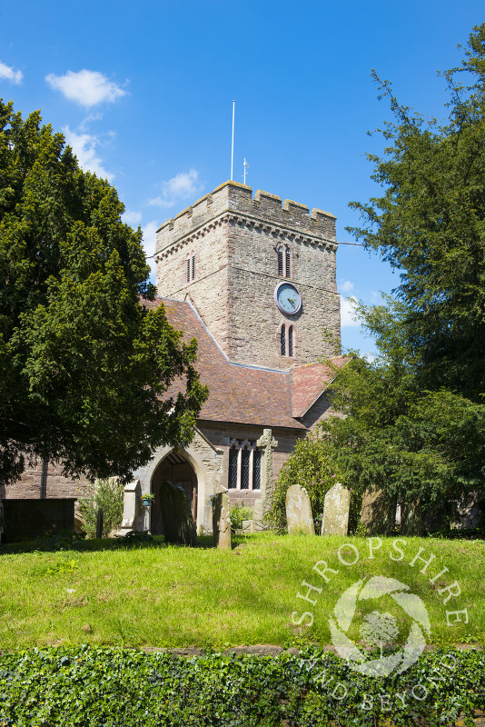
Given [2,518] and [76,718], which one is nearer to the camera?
[76,718]

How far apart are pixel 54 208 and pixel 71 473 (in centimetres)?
531

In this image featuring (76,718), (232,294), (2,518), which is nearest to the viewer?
(76,718)

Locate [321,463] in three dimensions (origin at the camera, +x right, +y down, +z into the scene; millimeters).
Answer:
(2158, 2725, 16688)

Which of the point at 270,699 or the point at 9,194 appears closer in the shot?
the point at 270,699

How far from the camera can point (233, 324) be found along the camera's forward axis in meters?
27.5

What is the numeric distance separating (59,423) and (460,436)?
25.0 ft

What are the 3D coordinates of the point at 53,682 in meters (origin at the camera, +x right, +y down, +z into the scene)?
(-1.73, 2.90, 5.60)

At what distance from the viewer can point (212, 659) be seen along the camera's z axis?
5918 millimetres

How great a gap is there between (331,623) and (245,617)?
1.00 m

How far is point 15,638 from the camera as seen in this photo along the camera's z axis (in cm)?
658

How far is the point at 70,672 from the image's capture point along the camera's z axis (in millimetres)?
5703

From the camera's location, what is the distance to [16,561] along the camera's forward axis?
964 cm

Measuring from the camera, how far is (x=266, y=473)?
65.6ft

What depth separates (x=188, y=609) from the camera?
737 centimetres

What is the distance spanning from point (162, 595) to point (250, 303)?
70.9 ft

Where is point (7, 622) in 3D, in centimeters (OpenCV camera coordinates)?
(-266, 293, 696)

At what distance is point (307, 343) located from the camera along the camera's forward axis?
30531mm

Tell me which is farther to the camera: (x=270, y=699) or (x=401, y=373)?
(x=401, y=373)

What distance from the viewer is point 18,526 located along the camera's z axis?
43.7 ft

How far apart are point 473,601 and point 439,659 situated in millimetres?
2325

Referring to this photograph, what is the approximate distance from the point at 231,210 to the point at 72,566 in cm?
2223

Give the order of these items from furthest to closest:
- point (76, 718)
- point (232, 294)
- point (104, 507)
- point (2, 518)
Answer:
point (232, 294) → point (104, 507) → point (2, 518) → point (76, 718)
